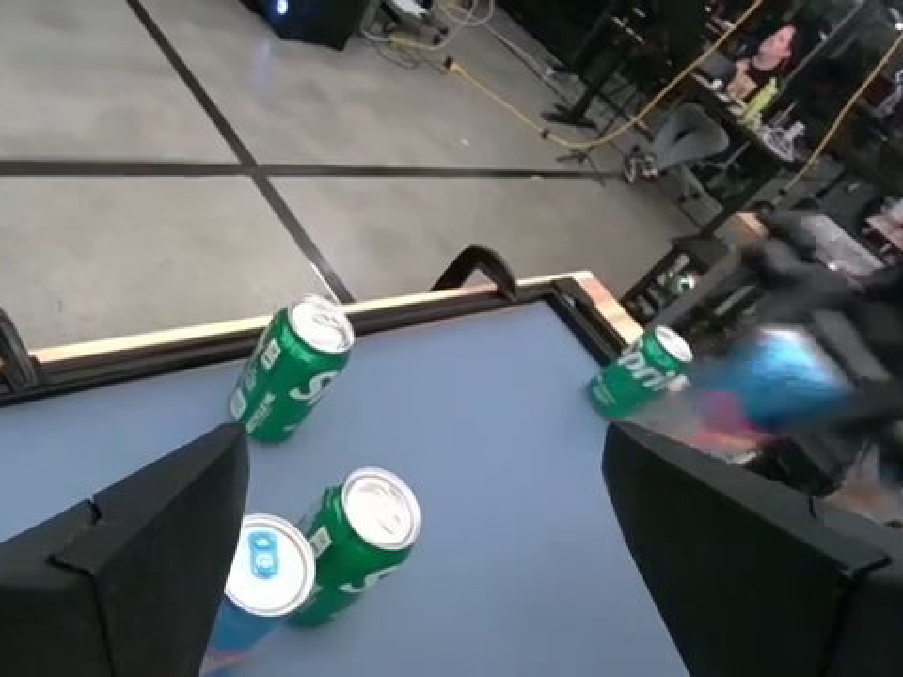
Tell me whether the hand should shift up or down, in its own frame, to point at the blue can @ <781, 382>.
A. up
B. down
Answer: B
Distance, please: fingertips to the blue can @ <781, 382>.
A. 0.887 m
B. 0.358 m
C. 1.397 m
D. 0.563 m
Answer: B
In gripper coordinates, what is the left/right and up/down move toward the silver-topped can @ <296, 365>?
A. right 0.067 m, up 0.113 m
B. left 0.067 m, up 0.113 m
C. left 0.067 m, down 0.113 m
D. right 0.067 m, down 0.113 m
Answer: C
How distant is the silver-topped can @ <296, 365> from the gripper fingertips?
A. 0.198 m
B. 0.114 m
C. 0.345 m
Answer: C
